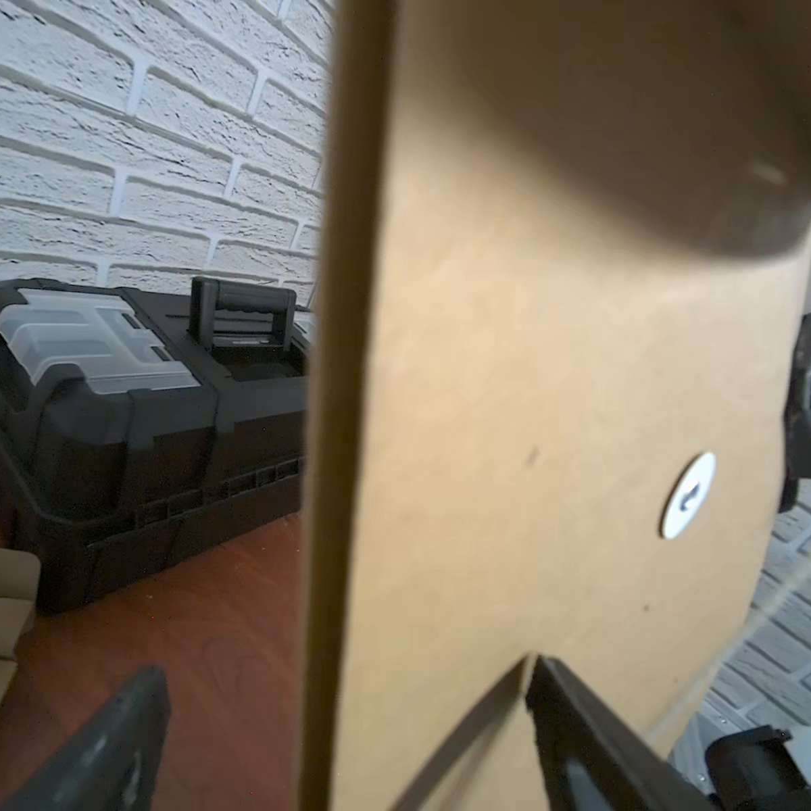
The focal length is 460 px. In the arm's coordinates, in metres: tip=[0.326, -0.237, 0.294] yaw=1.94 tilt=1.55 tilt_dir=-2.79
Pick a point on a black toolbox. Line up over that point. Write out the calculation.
Black toolbox: pixel (132, 398)
Going straight down, the gripper lands at: (354, 676)
Offset right in the image ≈ -0.117 m
Offset up in the image ≈ 0.214 m
Image right, in the arm's axes = (cos(yaw), sin(yaw)) = (cos(1.94), sin(1.94)) = (-0.361, 0.933)
Image up, in the arm's axes = (-sin(yaw), cos(yaw)) = (-0.933, -0.361)
Move = offset right × image right + offset up × image up = -0.117 × (-0.361, 0.933) + 0.214 × (-0.933, -0.361) = (-0.157, -0.186) m
Target = tip + move = (0.326, -0.237) + (-0.157, -0.186) = (0.169, -0.423) m
Distance to move = √((-0.157)² + (-0.186)²) = 0.243 m
Lined up before moving (within 0.02 m)? 0.243 ≥ 0.02, so no
